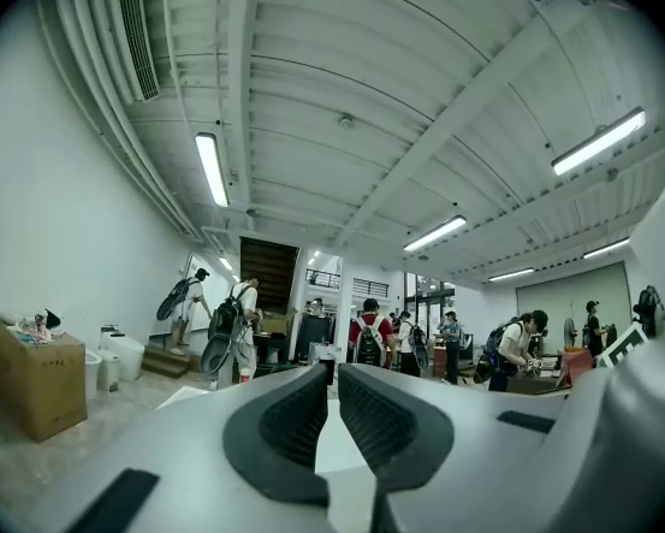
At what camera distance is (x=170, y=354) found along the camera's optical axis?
2.12 meters

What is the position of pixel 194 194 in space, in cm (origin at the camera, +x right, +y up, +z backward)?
(-220.3, 119.1, -238.8)

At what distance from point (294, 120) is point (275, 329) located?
283.6 centimetres

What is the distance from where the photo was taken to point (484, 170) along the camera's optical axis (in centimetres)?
154.5

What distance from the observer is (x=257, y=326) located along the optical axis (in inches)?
108.32

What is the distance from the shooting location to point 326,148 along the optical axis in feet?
5.61

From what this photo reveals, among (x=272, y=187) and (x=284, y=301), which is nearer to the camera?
(x=272, y=187)

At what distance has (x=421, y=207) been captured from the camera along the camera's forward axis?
2399mm

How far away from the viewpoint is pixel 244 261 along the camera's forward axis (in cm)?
381.6

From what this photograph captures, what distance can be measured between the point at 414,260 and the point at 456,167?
108.72 inches

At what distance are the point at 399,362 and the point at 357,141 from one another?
3599mm

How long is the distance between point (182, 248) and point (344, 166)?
139.68 inches

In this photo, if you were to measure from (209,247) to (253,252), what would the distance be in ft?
4.25

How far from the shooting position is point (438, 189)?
2.01 m

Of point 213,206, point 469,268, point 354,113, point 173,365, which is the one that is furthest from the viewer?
point 469,268

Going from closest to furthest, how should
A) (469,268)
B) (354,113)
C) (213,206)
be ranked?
(354,113), (213,206), (469,268)

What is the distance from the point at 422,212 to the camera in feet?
8.17

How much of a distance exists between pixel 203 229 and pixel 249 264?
4.211ft

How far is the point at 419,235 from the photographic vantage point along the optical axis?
311.1 cm

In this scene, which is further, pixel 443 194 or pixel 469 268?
pixel 469 268

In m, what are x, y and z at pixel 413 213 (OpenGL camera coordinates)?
(1.212, 0.807, -2.574)

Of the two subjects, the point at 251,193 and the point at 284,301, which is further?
the point at 284,301

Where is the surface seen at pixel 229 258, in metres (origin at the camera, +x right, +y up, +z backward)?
(-2.674, 0.242, -4.306)
